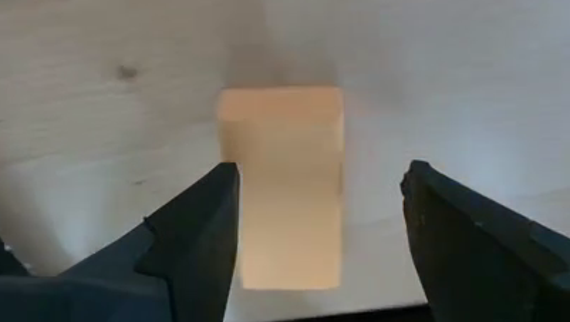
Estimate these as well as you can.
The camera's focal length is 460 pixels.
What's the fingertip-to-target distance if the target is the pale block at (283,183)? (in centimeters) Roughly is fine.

Roughly 1 centimeter.

